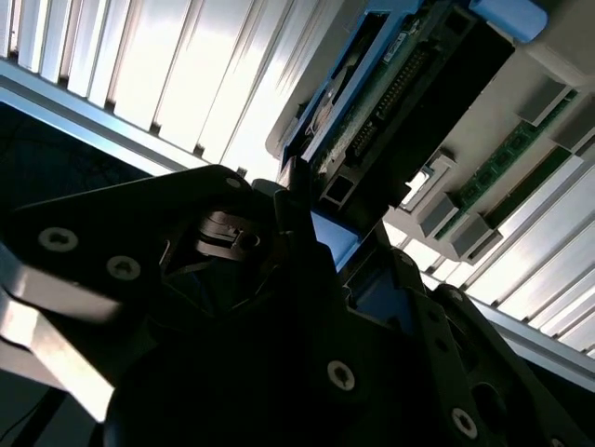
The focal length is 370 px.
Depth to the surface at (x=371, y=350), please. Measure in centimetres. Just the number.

8.3

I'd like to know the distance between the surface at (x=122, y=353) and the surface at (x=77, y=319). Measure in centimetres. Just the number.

1.0

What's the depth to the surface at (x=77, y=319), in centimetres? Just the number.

6.6

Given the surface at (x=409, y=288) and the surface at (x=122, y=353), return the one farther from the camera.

surface at (x=409, y=288)

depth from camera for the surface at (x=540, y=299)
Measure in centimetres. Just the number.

35.7

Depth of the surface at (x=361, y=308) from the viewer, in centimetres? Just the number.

12.2

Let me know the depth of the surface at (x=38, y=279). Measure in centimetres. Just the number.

6.3

